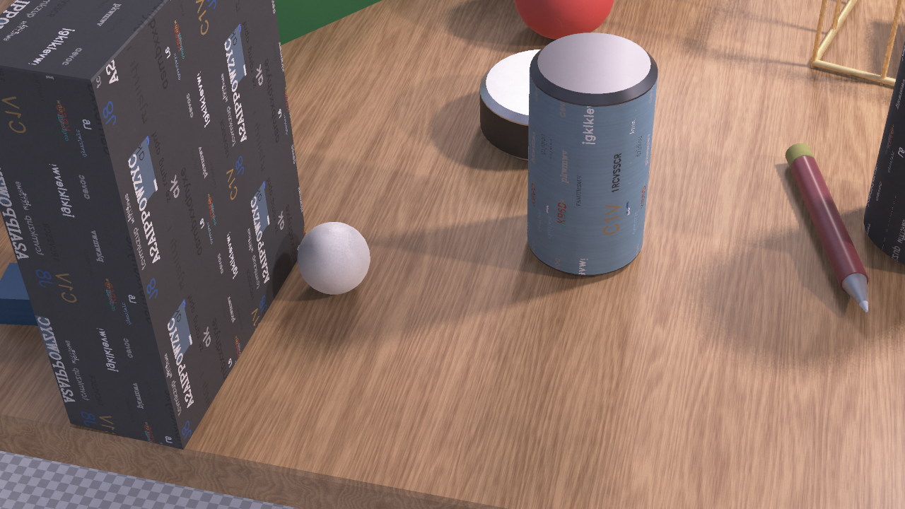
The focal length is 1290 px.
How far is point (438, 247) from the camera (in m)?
0.74
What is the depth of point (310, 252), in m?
0.69
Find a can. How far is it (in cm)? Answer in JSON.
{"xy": [589, 152], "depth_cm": 65.9}
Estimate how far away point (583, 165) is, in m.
0.67
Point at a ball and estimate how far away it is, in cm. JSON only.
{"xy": [333, 258], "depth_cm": 68.7}
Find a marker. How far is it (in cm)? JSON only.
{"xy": [828, 223], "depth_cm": 72.6}
